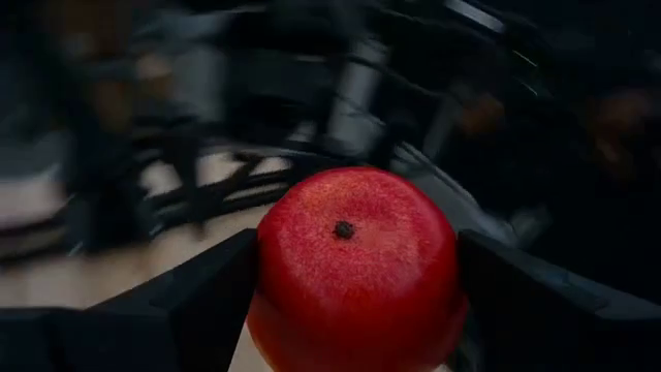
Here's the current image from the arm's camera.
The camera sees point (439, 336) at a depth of 95 millimeters.
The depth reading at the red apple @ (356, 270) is 89 millimeters.
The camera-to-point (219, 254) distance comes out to 84 millimeters.
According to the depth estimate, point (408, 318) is 89 millimeters from the camera.
